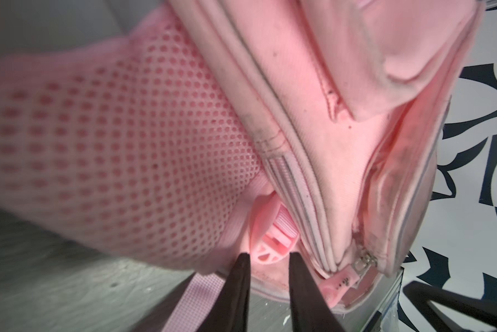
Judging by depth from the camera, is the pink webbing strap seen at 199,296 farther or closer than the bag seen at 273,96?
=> farther
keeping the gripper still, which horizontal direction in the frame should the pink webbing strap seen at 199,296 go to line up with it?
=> right
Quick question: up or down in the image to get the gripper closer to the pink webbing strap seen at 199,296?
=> down
